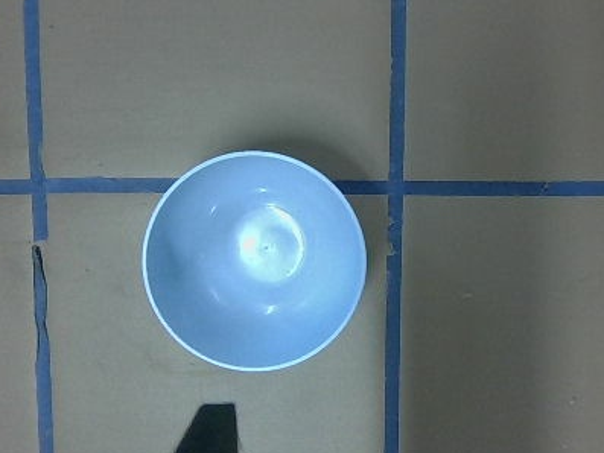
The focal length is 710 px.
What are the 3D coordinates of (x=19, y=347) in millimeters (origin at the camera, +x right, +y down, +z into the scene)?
(-195, 83, 512)

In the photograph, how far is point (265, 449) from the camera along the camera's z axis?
0.51 m

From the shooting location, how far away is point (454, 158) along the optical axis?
46.4 cm

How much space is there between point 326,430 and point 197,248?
0.517ft

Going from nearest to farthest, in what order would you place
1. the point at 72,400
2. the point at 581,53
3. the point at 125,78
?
the point at 581,53
the point at 125,78
the point at 72,400

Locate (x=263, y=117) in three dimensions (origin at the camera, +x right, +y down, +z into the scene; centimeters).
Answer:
(-2.5, -7.3, 47.5)

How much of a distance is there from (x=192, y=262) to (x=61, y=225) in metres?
0.10

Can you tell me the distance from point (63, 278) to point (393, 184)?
235 mm

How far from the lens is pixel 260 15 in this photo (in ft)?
1.52

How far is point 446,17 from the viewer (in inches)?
17.77

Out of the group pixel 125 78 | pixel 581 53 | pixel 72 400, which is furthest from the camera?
pixel 72 400

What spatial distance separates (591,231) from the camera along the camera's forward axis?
1.511 feet

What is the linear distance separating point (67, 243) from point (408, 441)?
272mm

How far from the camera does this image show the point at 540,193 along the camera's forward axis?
461 mm

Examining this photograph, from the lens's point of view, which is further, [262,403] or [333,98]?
[262,403]

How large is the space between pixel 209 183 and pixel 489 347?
219mm

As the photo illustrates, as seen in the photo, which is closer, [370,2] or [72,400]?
[370,2]

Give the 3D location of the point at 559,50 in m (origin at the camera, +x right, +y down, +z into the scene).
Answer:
(0.169, -0.116, 0.447)

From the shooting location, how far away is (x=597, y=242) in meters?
0.46

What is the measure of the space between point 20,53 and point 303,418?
12.30 inches

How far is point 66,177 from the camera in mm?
493

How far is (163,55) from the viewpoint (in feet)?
1.55
